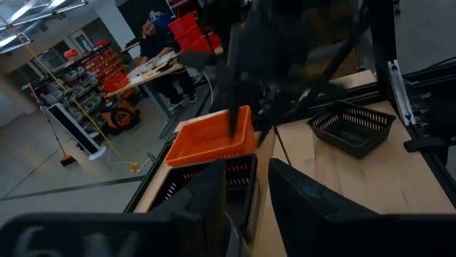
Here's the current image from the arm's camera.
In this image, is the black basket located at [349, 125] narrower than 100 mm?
no

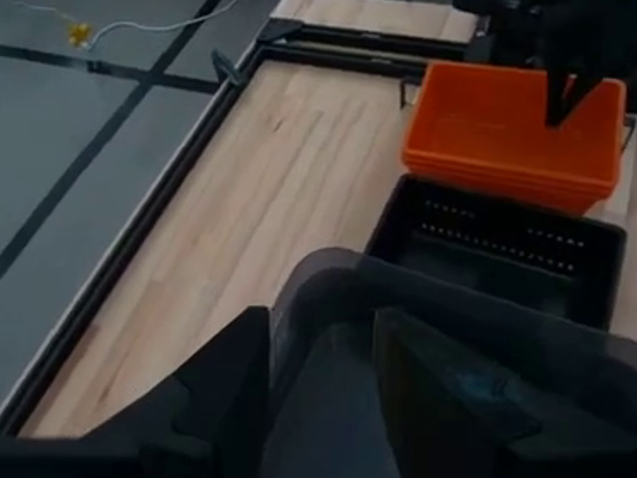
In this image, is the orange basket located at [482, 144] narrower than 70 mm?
no

